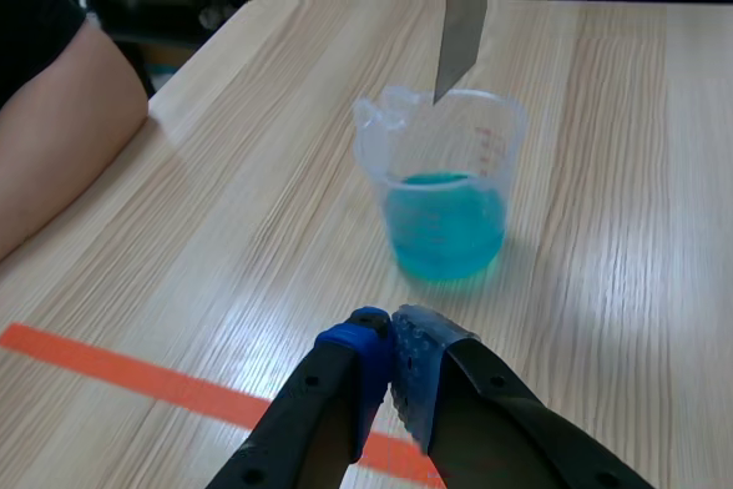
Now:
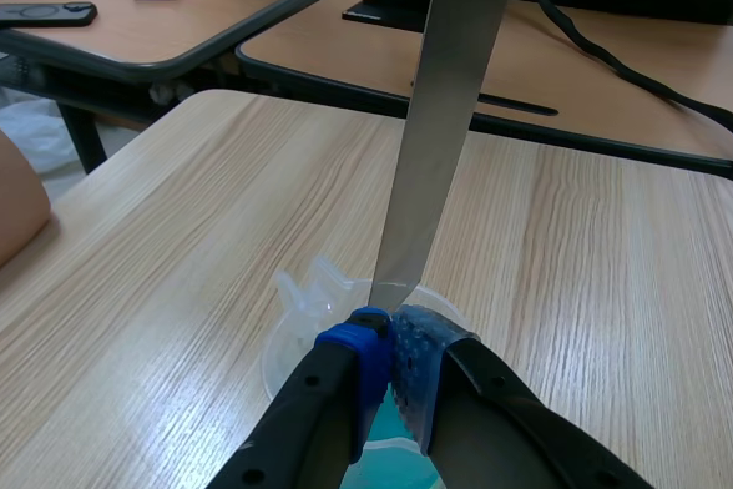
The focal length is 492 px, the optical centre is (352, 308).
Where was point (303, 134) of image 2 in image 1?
[355, 20]
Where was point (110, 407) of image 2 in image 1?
[228, 234]
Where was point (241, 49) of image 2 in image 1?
out of view
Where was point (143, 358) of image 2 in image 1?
[248, 201]
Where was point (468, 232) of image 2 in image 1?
[514, 84]
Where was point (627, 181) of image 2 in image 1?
[671, 25]
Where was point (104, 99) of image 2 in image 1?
[159, 27]
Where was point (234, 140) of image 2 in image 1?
[294, 32]
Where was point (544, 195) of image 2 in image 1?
[586, 46]
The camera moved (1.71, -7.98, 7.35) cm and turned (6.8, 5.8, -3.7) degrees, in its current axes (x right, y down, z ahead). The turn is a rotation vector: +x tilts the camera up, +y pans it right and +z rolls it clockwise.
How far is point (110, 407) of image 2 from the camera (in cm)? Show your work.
Match in image 1: (228, 234)
Lens distortion: small
Corrected for the turn = (228, 234) rotated by (-6.8, -5.8, 3.7) degrees = (179, 282)
Disparity in y = 282 - 407 = -125 px
Pixels from centre = 282 - 308 = -26 px
Depth = (focal length * move down - pixels from centre * move ahead) / disparity = (492 * (-7.98) - (-26) * 7.35) / (-125) = (-3926.16 - (-191.1)) / (-125) = -3735.06 / (-125) = 29.9 cm
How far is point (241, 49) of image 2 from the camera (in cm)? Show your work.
Match in image 1: out of view, so can't triangulate
Depth ≈ 67.9 cm
